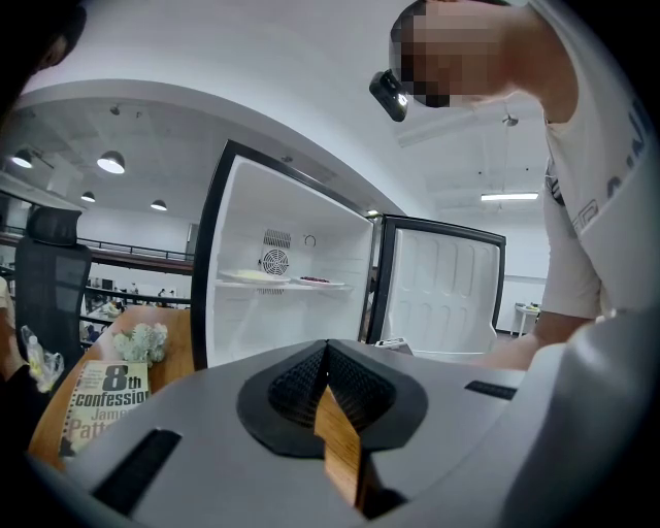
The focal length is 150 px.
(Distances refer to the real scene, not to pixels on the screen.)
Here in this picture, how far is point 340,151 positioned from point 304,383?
5.953 ft

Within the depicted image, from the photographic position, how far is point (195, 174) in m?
2.556

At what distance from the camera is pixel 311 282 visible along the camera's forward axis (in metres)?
0.358

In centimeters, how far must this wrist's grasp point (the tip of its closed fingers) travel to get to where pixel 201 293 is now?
18.7

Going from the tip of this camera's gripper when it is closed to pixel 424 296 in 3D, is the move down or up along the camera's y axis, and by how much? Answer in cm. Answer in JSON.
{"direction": "down", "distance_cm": 3.5}

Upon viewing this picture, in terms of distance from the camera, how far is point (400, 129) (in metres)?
2.009

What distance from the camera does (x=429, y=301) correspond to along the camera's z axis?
14.89 inches

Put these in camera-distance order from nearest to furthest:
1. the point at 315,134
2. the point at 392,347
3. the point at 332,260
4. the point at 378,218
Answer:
the point at 392,347, the point at 378,218, the point at 332,260, the point at 315,134

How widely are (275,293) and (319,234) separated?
9.98 inches

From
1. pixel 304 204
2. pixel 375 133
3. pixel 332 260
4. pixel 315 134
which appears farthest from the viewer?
pixel 375 133

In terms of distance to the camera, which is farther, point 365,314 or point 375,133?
point 375,133

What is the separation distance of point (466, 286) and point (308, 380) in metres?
0.485

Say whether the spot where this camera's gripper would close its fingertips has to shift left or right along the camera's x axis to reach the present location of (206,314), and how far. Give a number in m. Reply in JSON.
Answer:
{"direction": "left", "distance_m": 0.174}

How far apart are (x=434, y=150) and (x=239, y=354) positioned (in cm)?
372.8

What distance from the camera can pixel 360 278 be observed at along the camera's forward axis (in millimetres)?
443

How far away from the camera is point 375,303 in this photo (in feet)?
1.325

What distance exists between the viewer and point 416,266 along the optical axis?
0.389 metres

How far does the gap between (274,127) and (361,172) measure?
104.5cm

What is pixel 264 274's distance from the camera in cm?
32.3

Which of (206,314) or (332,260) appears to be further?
(332,260)

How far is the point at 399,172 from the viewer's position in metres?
2.312

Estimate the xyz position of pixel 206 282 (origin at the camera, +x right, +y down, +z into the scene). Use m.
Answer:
(-0.161, 0.024, 0.177)

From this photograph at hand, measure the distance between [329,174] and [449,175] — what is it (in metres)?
2.700

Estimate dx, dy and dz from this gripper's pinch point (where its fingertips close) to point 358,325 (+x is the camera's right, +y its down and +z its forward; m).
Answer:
(0.082, 0.125, 0.322)

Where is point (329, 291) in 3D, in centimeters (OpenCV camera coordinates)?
(0.7, 9.1, 51.7)

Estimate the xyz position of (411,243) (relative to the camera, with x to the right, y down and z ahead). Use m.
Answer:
(0.230, -0.056, 0.390)

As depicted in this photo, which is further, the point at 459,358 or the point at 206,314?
the point at 459,358
